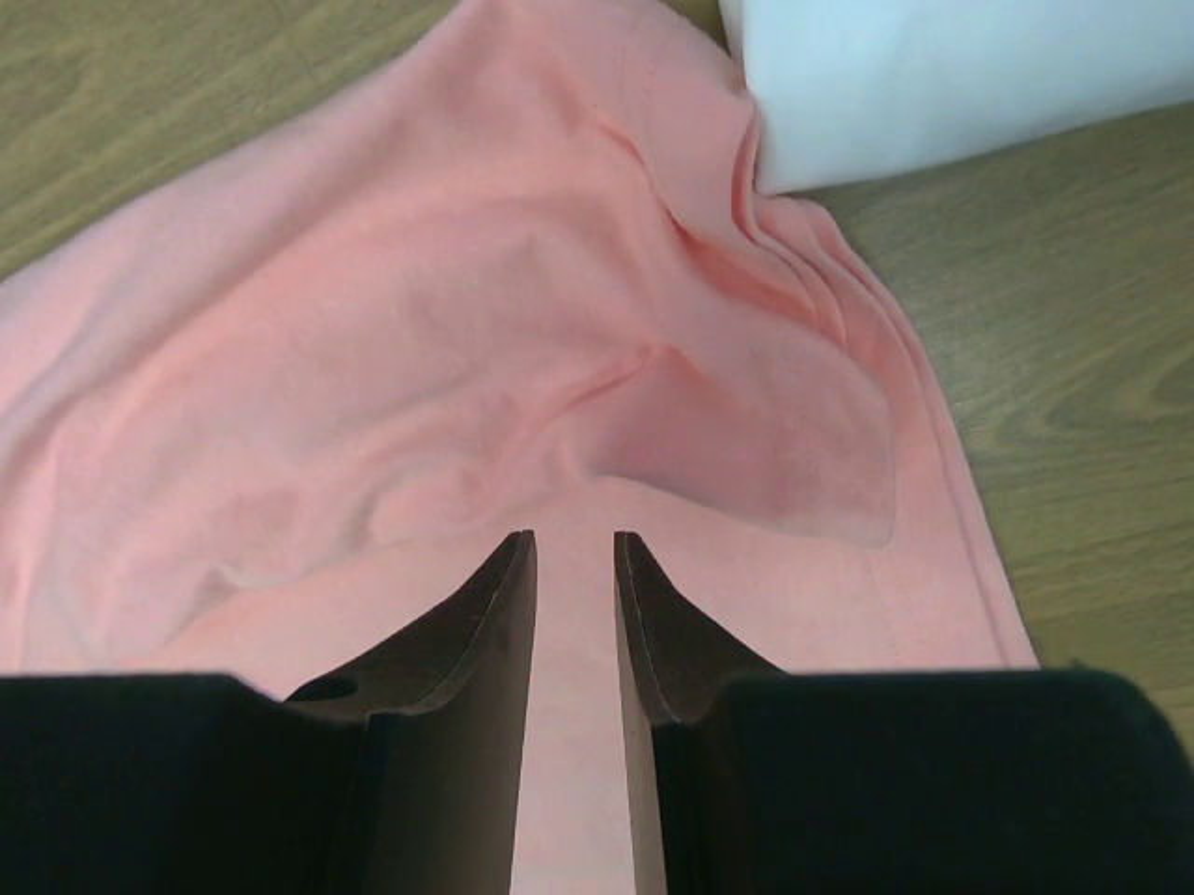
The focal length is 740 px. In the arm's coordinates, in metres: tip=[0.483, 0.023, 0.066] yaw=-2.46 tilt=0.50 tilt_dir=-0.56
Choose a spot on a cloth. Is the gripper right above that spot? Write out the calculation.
Cloth: at (474, 306)
Spot straight below the gripper: (606, 465)
Gap right in the image: about -0.032 m
Gap up in the image: about 0.040 m
Image right, in the arm's axes = (cos(yaw), sin(yaw)) = (cos(-2.46), sin(-2.46)) = (-0.777, -0.630)
Image up, in the arm's axes = (-sin(yaw), cos(yaw)) = (0.630, -0.777)
Move = gap right * image right + gap up * image up = -0.032 * (-0.777, -0.630) + 0.040 * (0.630, -0.777) = (0.050, -0.011) m
New position = tip + move = (0.483, 0.023) + (0.050, -0.011) = (0.533, 0.012) m
Distance to move = sqrt(0.050^2 + (-0.011)^2) = 0.051 m
Lined up (within 0.02 m)? 0.051 >= 0.02, so no
